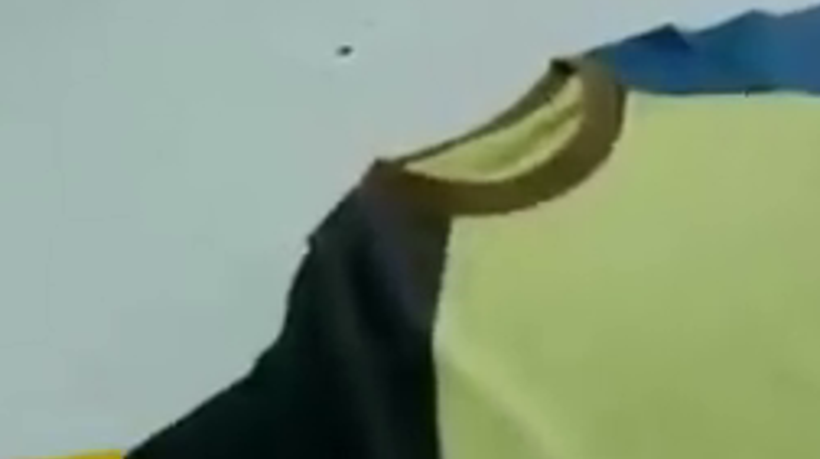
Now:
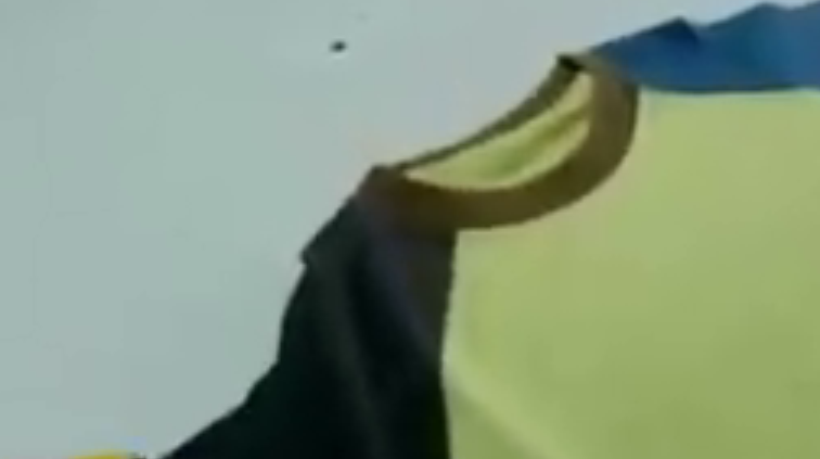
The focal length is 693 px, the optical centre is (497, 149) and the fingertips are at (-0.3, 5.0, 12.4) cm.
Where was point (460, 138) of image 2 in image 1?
[458, 133]
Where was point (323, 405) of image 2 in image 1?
[326, 387]
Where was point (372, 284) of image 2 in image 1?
[373, 272]
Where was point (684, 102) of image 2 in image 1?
[671, 103]
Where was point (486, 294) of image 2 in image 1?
[479, 277]
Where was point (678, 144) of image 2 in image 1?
[665, 142]
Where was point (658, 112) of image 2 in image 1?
[646, 111]
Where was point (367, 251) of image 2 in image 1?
[368, 241]
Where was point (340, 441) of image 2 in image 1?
[342, 432]
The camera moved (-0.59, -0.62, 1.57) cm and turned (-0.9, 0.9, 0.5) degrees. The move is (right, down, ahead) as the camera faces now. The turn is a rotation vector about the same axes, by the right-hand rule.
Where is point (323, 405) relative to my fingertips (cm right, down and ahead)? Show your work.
In image 1: (326, 387)
Lens distortion: too large to triangulate
Depth by eye ≈ 18.6 cm
Right of the camera ≈ -5.0 cm
Down from the camera ≈ 7.4 cm
Offset = (right, down, depth) - fingertips = (-5.0, 7.4, 18.6) - (-0.3, 5.0, 12.4) = (-4.7, 2.4, 6.2) cm
Between the fingers? no
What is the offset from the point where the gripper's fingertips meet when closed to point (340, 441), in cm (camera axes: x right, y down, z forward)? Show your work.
In image 1: (342, 432)
Lens distortion: too large to triangulate
Depth by eye ≈ 17.8 cm
Right of the camera ≈ -4.4 cm
Down from the camera ≈ 8.2 cm
Offset = (right, down, depth) - fingertips = (-4.4, 8.2, 17.8) - (-0.3, 5.0, 12.4) = (-4.1, 3.2, 5.4) cm
Between the fingers? no
